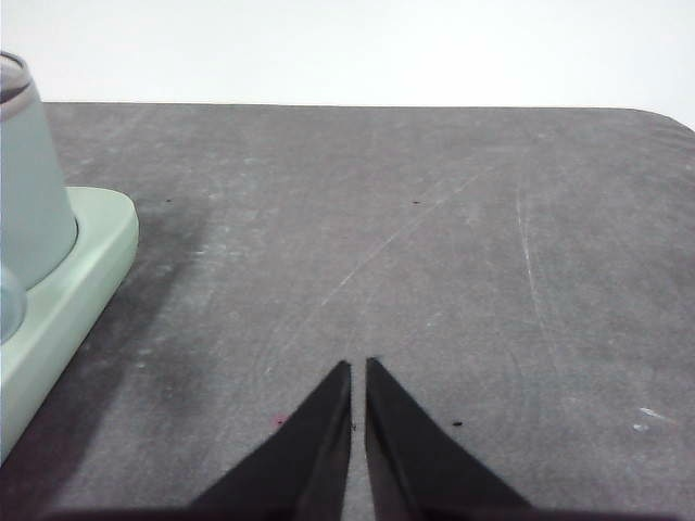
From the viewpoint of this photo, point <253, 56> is 0.648 metres away.
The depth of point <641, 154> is 0.560 metres.
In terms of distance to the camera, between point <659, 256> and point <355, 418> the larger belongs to point <659, 256>.
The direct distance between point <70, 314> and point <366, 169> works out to 0.327 metres.
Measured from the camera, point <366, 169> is 0.507 metres away.
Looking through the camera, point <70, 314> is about 0.243 metres away.
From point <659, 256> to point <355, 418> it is 0.283 metres.
